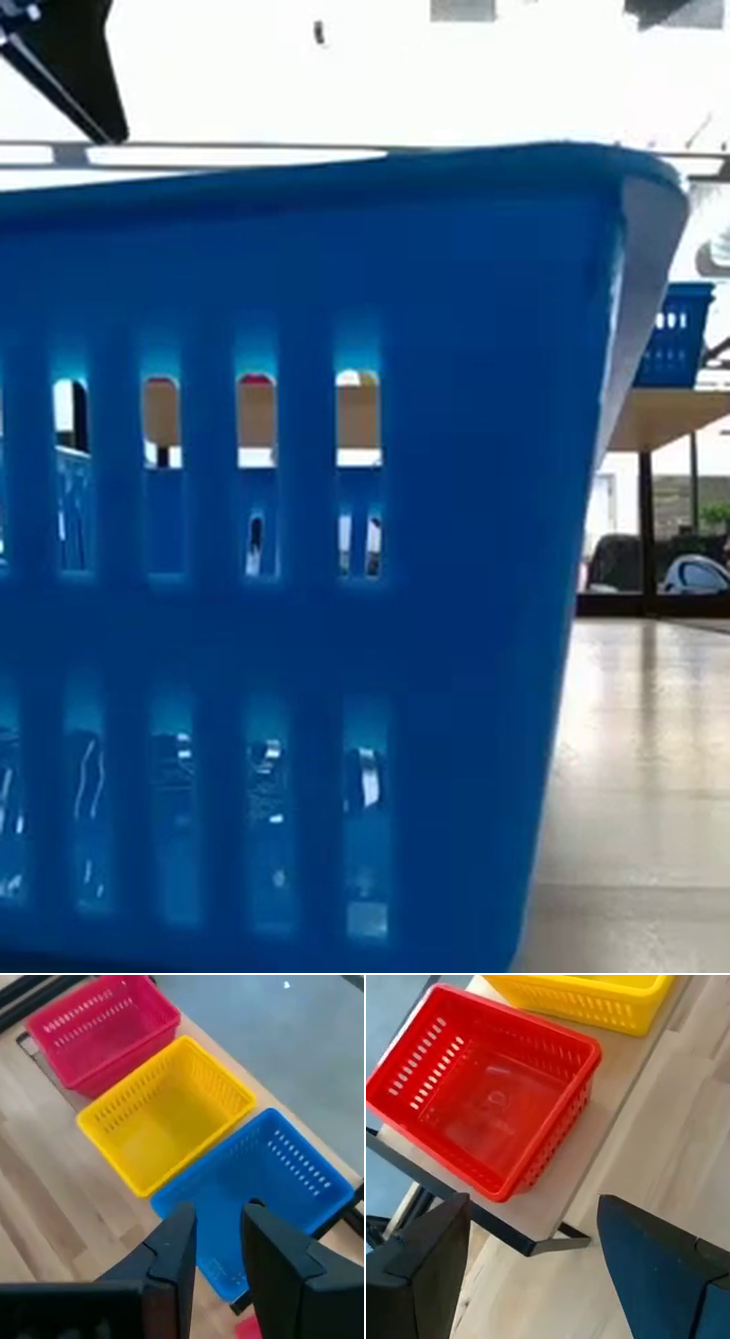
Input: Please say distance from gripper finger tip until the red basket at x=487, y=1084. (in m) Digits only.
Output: 0.205
